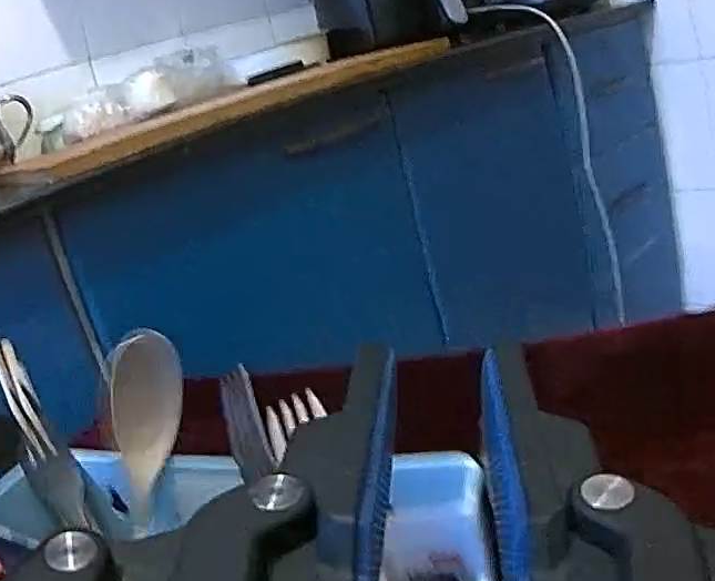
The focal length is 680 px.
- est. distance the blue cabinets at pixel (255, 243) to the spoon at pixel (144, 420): 54.1 centimetres
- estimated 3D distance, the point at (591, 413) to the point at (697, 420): 6.7 centimetres
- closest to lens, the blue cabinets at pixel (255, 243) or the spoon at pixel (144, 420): the spoon
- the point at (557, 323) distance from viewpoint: 117.8 centimetres
